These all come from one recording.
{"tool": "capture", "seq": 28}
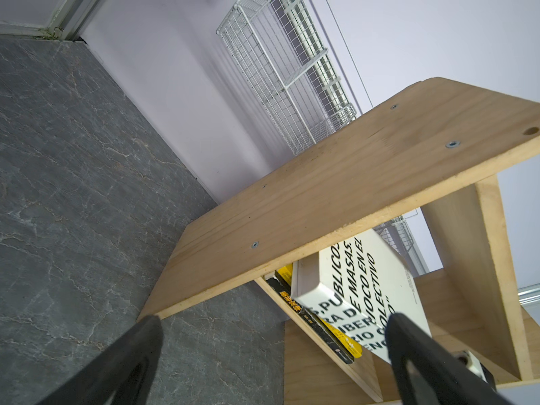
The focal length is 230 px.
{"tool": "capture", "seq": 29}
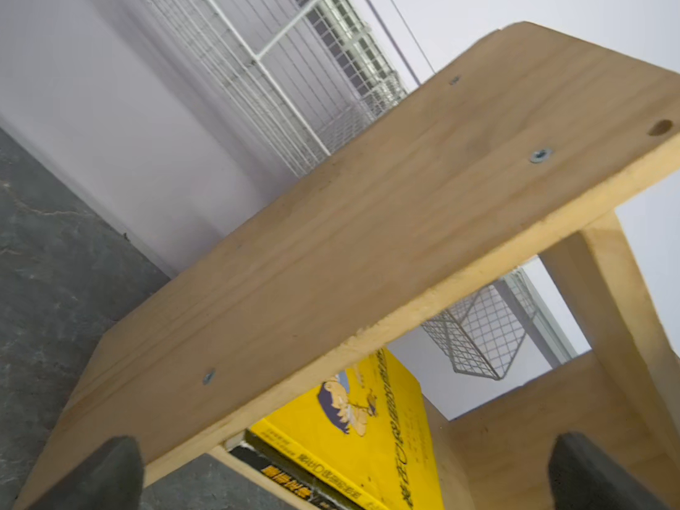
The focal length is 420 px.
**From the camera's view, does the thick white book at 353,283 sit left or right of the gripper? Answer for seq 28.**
right

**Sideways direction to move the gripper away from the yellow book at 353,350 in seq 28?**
left

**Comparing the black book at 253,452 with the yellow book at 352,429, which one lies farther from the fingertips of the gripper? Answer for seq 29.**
yellow book

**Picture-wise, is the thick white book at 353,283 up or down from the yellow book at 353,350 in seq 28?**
up

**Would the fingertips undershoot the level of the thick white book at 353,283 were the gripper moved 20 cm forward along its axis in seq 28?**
no

